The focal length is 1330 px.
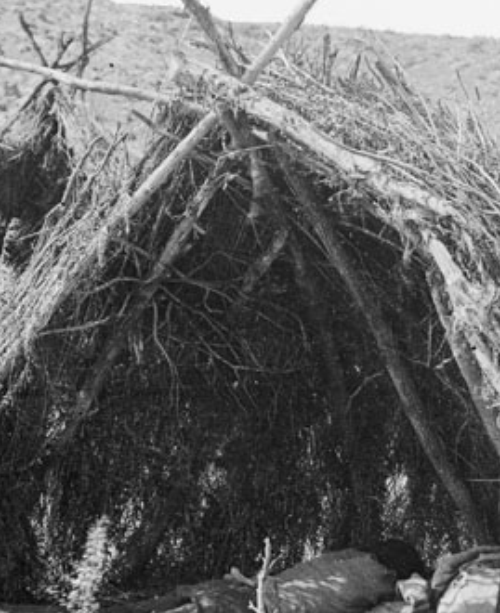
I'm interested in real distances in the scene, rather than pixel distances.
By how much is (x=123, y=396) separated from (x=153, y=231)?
116 cm

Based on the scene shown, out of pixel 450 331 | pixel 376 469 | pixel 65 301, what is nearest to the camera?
pixel 450 331

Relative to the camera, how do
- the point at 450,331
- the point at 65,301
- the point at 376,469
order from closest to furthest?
the point at 450,331, the point at 65,301, the point at 376,469

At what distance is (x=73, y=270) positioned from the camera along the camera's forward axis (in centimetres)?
584

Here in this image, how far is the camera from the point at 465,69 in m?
29.6

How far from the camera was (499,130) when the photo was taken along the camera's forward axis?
6.02 meters

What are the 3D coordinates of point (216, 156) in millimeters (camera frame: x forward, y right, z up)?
(6004, -151, 675)

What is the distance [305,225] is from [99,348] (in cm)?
119

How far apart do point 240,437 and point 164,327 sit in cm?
84

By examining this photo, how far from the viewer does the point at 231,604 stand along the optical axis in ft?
20.7

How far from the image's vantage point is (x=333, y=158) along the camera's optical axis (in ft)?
17.1

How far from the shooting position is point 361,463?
23.8 ft

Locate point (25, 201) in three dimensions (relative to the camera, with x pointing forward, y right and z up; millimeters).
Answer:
(7470, -1261, 589)

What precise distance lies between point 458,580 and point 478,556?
0.67 ft

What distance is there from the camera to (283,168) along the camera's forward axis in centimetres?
586

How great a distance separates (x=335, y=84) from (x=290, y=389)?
2.00 meters

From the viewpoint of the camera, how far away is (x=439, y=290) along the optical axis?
527cm

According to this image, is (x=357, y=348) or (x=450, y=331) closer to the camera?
(x=450, y=331)

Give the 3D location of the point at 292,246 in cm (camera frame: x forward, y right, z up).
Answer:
(657, 21, 30)

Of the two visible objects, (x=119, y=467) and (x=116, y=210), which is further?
(x=119, y=467)

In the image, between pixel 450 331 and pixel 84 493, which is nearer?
pixel 450 331

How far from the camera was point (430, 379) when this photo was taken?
22.2 ft

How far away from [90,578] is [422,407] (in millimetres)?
2960
